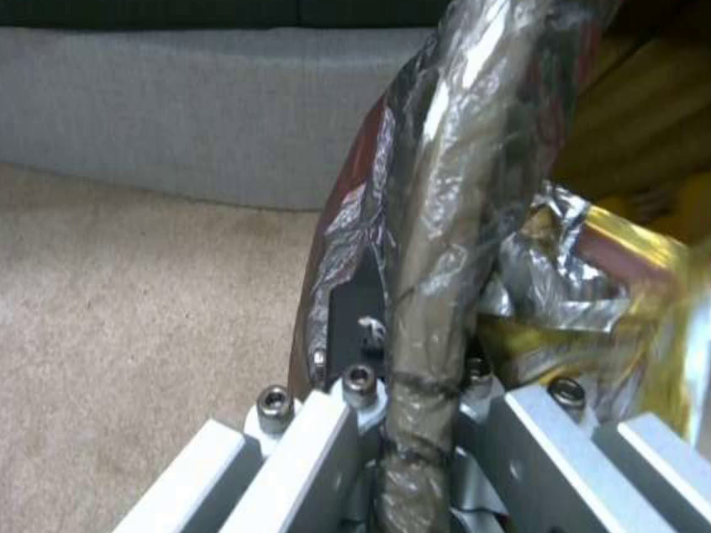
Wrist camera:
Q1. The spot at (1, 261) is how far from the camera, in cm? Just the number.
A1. 47.3

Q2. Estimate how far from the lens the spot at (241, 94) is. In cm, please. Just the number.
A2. 45.6

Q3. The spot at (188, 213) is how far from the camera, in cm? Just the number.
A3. 54.9

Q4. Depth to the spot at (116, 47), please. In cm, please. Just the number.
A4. 42.1

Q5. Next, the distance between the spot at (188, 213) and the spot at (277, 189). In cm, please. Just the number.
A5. 12.6

